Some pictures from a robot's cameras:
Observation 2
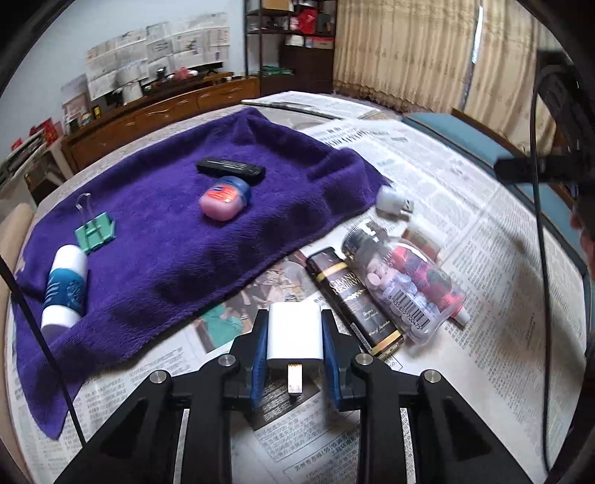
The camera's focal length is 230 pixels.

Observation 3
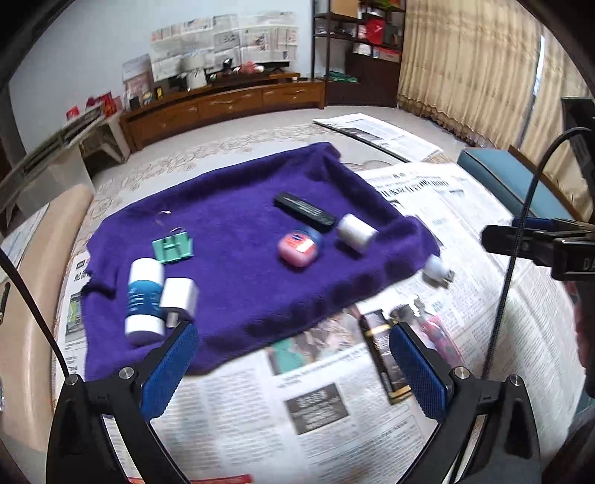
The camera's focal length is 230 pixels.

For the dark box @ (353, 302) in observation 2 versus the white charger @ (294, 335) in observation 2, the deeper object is the dark box.
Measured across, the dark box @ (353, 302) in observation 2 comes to 0.022 meters.
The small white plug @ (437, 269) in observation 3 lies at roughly 0.197 meters from the camera.
